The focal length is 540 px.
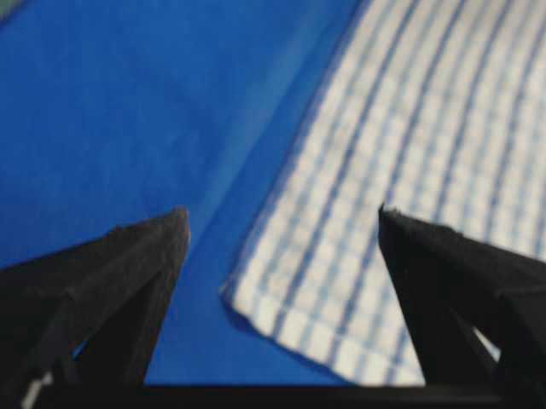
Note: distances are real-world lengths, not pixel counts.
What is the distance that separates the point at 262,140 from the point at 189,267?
8.4 centimetres

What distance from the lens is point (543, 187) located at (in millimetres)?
297

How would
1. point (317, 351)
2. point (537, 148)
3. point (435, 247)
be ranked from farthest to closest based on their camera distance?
point (537, 148)
point (317, 351)
point (435, 247)

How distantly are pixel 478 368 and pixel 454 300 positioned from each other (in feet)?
0.054

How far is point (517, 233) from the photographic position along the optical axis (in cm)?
28.1

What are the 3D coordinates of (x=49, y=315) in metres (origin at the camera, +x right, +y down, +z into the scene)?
(-0.030, 0.016, 0.077)

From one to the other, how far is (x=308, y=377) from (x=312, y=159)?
0.115 meters

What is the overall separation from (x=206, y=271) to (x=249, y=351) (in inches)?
1.71

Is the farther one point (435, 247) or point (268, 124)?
point (268, 124)

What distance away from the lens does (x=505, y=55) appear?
0.345m

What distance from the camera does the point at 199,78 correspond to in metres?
0.315

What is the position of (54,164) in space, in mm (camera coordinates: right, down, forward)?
(-108, -19, 280)

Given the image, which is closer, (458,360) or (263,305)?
(458,360)

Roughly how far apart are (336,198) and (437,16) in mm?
159

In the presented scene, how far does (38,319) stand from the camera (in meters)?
0.076

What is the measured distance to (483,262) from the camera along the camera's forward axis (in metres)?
0.101

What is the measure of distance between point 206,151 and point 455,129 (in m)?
0.144

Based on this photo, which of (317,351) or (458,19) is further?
(458,19)

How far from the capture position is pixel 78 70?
0.309 m

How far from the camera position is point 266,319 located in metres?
0.255

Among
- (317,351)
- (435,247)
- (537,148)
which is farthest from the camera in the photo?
(537,148)

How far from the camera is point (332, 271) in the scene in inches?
10.56

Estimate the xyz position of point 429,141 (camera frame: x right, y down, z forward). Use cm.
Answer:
(9.5, -3.4, 30.9)
